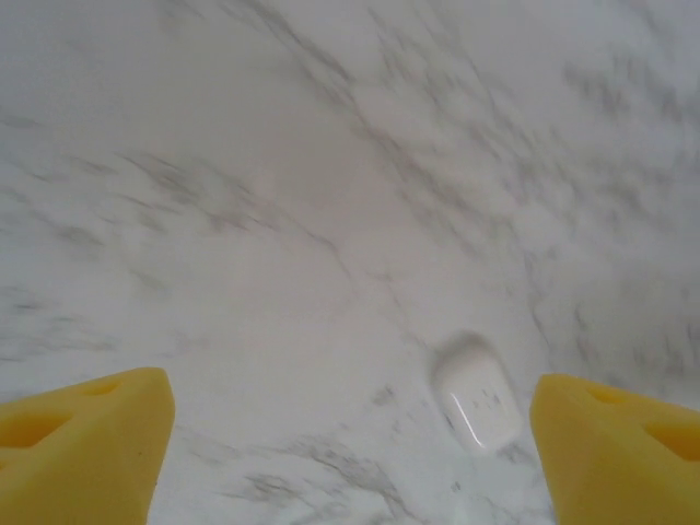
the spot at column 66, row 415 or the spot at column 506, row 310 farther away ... the spot at column 506, row 310
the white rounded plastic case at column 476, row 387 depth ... 26.9 centimeters
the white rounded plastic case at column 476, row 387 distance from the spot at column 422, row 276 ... 7.8 centimeters
